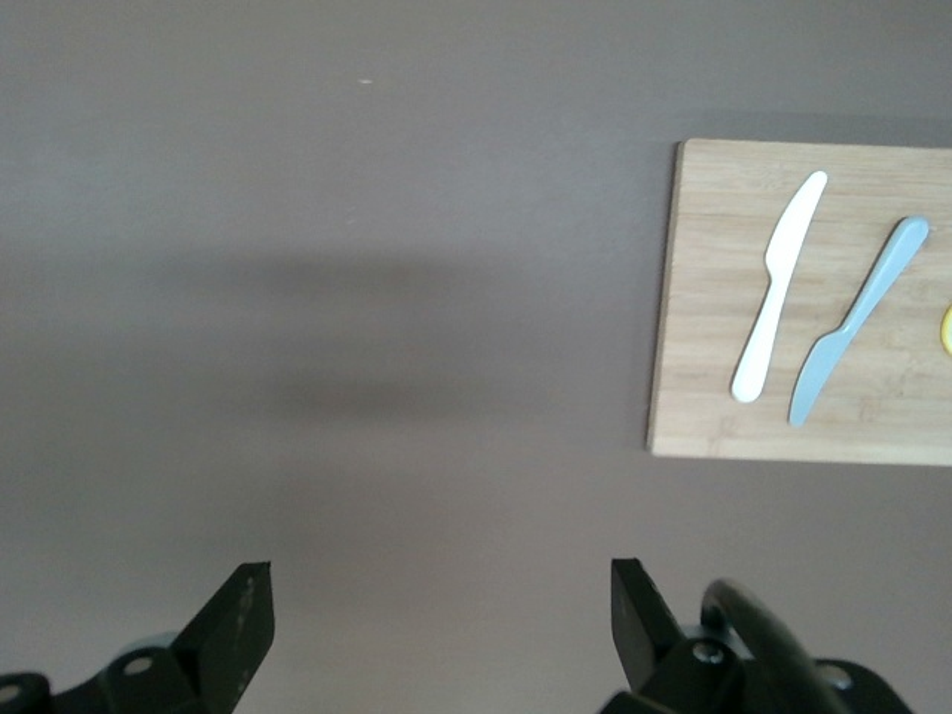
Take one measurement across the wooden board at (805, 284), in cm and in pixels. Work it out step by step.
Real span: about 23.8 cm
Opposite edges: (799, 458), (811, 145)
Span in pixels = sqrt((811 - 799)^2 + (458 - 145)^2) = 313 px
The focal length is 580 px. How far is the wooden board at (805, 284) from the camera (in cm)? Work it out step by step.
Depth = focal length * real span / span in pixels = 580 * 23.8 / 313 = 44.1 cm
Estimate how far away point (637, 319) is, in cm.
44.5
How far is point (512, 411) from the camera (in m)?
0.460
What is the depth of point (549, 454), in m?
0.467
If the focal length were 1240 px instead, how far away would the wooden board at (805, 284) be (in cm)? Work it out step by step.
Depth = focal length * real span / span in pixels = 1240 * 23.8 / 313 = 94.3 cm
